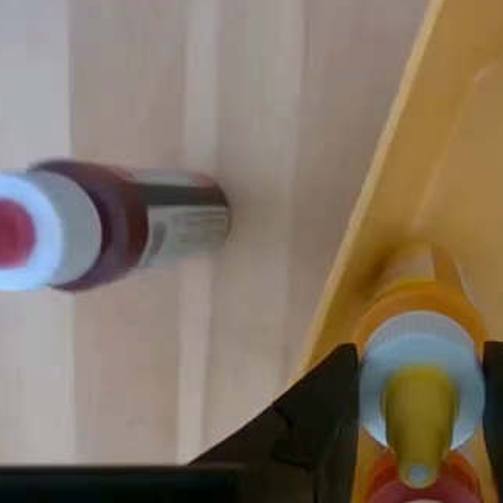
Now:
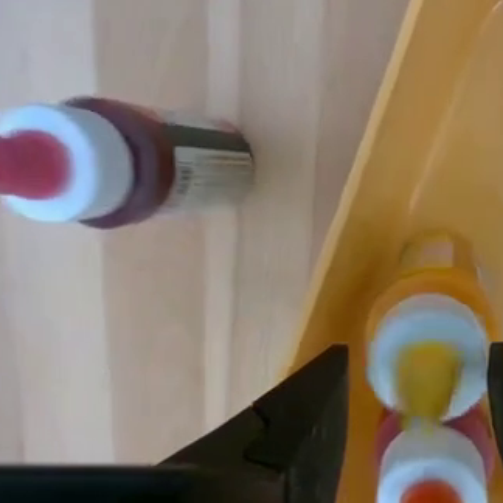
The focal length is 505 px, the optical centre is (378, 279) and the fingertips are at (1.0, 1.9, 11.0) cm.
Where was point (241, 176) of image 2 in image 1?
[217, 230]
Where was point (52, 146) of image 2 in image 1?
[15, 214]
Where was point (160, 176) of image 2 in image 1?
[131, 236]
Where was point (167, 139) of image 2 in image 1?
[139, 198]
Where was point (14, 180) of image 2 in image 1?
out of view
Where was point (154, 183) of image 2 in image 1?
[125, 244]
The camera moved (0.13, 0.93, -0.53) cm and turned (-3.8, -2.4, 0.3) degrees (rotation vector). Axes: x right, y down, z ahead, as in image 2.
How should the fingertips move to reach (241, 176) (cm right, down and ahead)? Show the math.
Match in image 1: (217, 230)
Lens distortion: small
Without the rotation = (217, 230) rotated by (3.8, 2.4, -0.3) degrees = (238, 198)
Disparity in y = 198 - 176 = 22 px
Pixels from centre = 198 - 279 = -81 px
Depth = (focal length · move down - pixels from centre · move ahead) / disparity = (505 · 0.93 - (-81) · (-0.53)) / 22 = (469.65 - 42.93) / 22 = 426.72 / 22 = 19.4 cm
Right of the camera = (x - centre x) · depth / focal length = (241 - 378) · 19.4 / 505 = -5.3 cm
Down from the camera = (y - centre y) · depth / focal length = (176 - 279) · 19.4 / 505 = -4.0 cm
From the fingertips = (right, down, depth) - fingertips = (-5.3, -4.0, 19.4) - (1.0, 1.9, 11.0) = (-6.3, -5.9, 8.4) cm
Between the fingers? no
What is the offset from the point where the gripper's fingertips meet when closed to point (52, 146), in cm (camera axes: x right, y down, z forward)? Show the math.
Match in image 1: (15, 214)
Lens distortion: small
Without the rotation = (15, 214) rotated by (3.8, 2.4, -0.3) degrees = (42, 184)
Disparity in y = 184 - 146 = 38 px
Pixels from centre = 184 - 279 = -95 px
Depth = (focal length · move down - pixels from centre · move ahead) / disparity = (505 · 0.93 - (-95) · (-0.53)) / 38 = (469.65 - 50.35) / 38 = 419.3 / 38 = 11.0 cm
Right of the camera ≈ -7.2 cm
Down from the camera ≈ -3.0 cm
From the fingertips = (right, down, depth) - fingertips = (-7.2, -3.0, 11.0) - (1.0, 1.9, 11.0) = (-8.2, -4.9, 0.0) cm
Between the fingers? no
